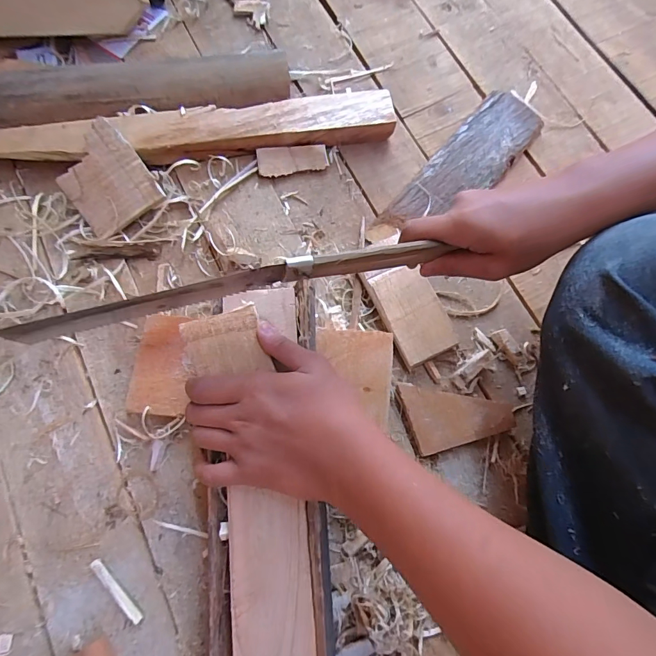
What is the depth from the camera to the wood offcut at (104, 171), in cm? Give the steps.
Opposite edges: (92, 121), (156, 206)
True size across the view: about 11.3 cm
Size in the image = sqrt((156 - 92)^2 + (206 - 121)^2) = 106 px
Focal length: about 400 px
Depth = focal length * true size / size in the image = 400 * 11.3 / 106 = 42.6 cm
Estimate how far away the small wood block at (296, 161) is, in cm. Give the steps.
Opposite edges: (257, 163), (328, 160)
True size across the view: about 8.2 cm
Size in the image = sqrt((328 - 257)^2 + (163 - 160)^2) = 71 px
Depth = focal length * true size / size in the image = 400 * 8.2 / 71 = 46.2 cm
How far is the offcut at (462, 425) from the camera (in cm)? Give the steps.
Opposite edges: (403, 418), (514, 418)
True size across the view: about 10.6 cm
Size in the image = 514 - 403 = 111 px
Depth = focal length * true size / size in the image = 400 * 10.6 / 111 = 38.2 cm
